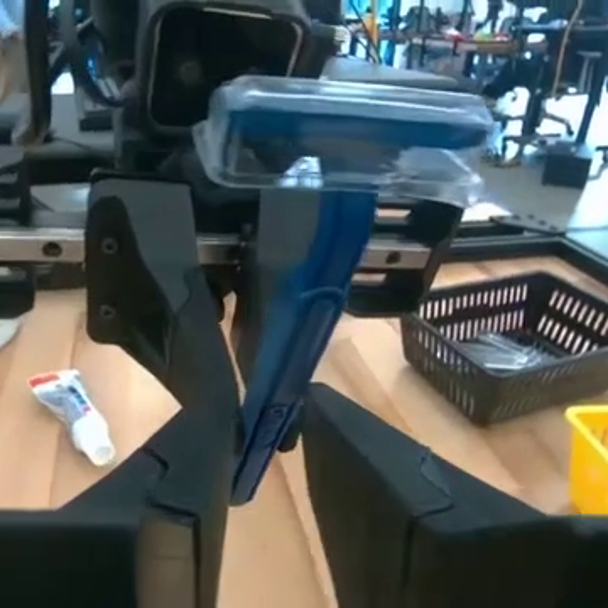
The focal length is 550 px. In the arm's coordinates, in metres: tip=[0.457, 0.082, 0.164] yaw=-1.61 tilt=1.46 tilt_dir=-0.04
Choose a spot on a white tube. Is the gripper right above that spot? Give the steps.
White tube: at (58, 390)
Spot straight below the gripper: (278, 401)
Offset right in the picture: about -0.125 m
Offset up in the picture: about 0.213 m
Picture right, in the arm's axes = (cos(yaw), sin(yaw)) = (cos(-1.61), sin(-1.61)) = (-0.039, -0.999)
Picture up, in the arm's axes = (-sin(yaw), cos(yaw)) = (0.999, -0.039)
Move = offset right * picture right + offset up * picture up = -0.125 * (-0.039, -0.999) + 0.213 * (0.999, -0.039) = (0.218, 0.117) m
Target = tip + move = (0.457, 0.082) + (0.218, 0.117) = (0.675, 0.199) m
Length of the move = sqrt(0.218^2 + 0.117^2) = 0.247 m
Lined up (within 0.02 m)? 0.247 >= 0.02, so no
